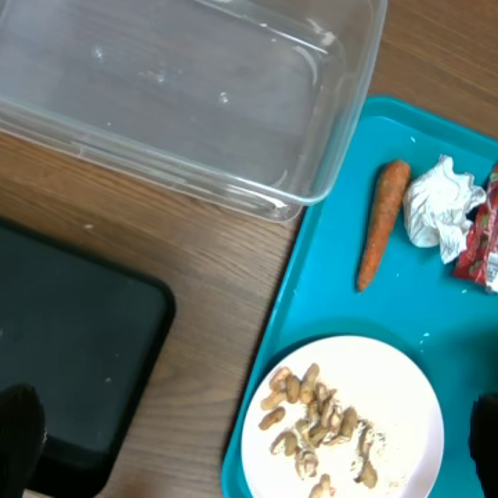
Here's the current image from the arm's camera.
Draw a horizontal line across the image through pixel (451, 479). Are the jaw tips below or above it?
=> above
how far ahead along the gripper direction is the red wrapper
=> 30.5cm
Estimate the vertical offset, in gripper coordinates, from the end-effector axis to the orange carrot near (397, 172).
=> down: 4.4cm
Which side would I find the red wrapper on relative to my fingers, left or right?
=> right
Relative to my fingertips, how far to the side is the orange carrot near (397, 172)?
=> right: 12.7cm
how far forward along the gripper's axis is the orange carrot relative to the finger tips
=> 32.9cm
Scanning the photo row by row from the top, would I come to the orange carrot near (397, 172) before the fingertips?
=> yes
